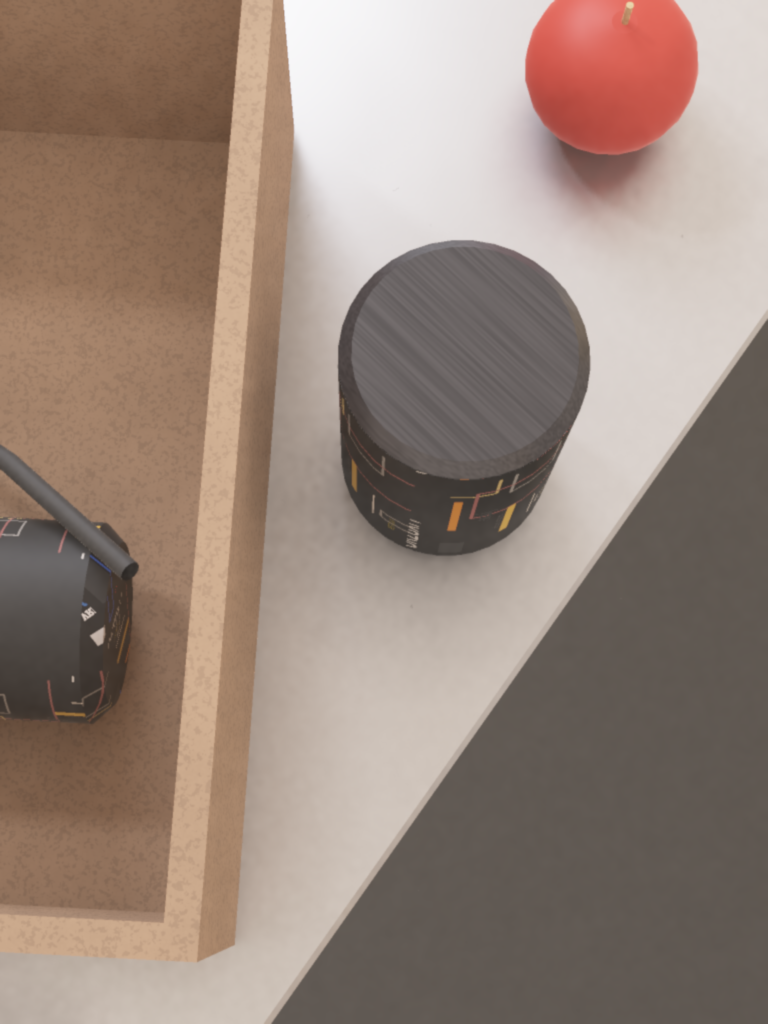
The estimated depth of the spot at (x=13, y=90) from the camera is 21in.
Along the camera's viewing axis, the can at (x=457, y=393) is 17in out.
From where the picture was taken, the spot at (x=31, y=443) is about 21in away.
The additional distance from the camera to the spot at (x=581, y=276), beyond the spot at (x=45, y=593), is 4in.
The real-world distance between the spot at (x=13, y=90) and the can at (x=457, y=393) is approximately 9in.
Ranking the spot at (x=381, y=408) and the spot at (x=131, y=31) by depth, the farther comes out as the spot at (x=131, y=31).
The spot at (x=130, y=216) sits 22in from the camera.
